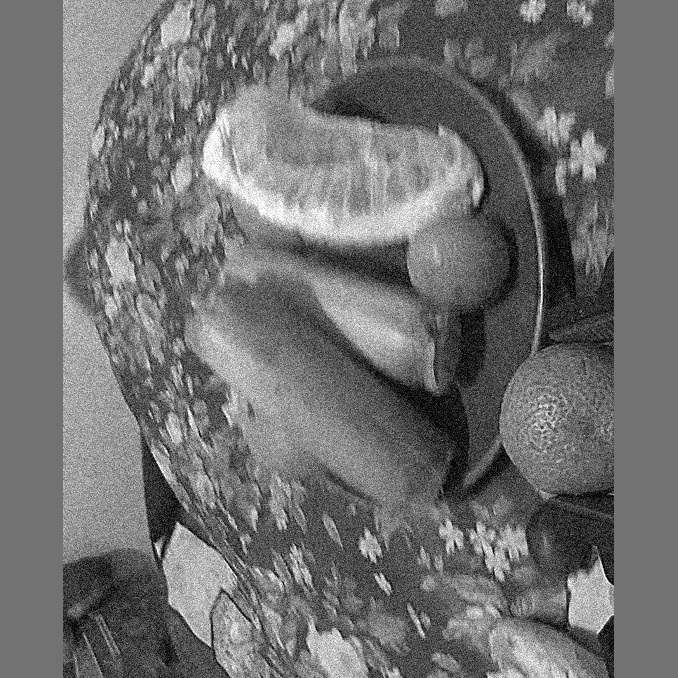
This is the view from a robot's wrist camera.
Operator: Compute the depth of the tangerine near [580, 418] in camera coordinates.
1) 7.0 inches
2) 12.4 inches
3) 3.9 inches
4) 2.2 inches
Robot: 3
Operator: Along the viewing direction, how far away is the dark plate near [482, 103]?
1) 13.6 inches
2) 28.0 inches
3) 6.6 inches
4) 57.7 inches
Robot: 3
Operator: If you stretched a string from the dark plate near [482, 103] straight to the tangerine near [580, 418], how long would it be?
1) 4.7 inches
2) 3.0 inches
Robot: 1
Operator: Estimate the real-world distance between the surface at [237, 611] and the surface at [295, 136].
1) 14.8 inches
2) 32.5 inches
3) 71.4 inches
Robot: 2
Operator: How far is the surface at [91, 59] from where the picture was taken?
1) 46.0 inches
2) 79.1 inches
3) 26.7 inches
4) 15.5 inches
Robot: 1
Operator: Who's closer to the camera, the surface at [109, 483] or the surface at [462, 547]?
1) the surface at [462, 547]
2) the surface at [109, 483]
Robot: 1
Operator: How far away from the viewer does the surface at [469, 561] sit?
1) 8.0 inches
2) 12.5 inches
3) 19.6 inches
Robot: 1
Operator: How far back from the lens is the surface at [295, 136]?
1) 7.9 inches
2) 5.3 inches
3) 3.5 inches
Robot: 1
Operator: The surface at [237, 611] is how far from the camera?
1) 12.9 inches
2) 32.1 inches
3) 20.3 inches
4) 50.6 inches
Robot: 2
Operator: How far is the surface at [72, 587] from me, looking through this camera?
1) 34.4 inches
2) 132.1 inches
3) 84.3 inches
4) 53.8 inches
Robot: 4
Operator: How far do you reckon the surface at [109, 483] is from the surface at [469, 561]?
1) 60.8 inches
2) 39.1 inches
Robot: 1
